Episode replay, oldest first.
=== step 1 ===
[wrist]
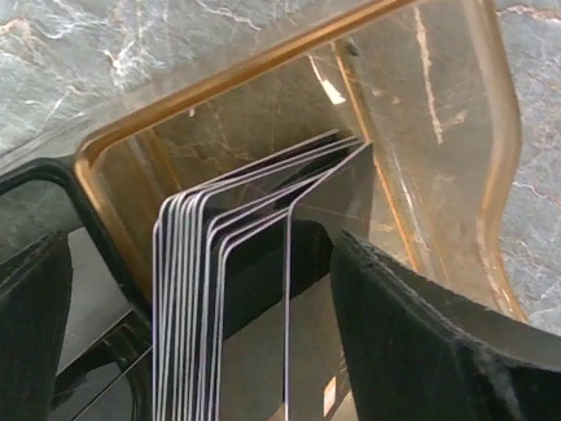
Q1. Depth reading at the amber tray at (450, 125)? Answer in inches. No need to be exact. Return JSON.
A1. {"value_in": 7}

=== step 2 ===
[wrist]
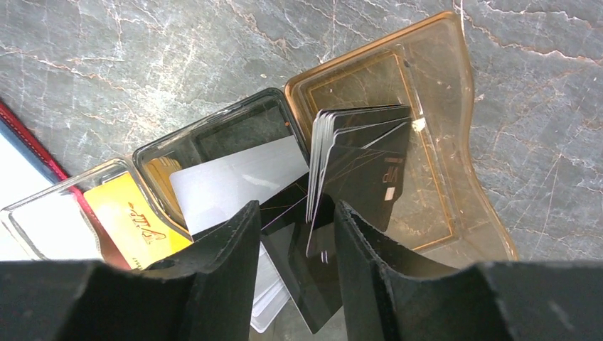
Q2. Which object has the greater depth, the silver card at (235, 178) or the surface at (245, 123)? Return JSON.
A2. {"value": "surface at (245, 123)"}

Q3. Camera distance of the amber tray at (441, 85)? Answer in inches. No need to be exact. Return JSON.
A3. {"value_in": 8}

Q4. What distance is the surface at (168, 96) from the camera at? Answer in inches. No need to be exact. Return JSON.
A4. {"value_in": 8}

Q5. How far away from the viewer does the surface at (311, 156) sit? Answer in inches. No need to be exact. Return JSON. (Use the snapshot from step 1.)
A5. {"value_in": 6}

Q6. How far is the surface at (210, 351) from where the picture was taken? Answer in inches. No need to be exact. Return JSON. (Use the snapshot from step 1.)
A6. {"value_in": 5}

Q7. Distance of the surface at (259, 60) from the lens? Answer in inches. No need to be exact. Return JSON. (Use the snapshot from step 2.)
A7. {"value_in": 8}

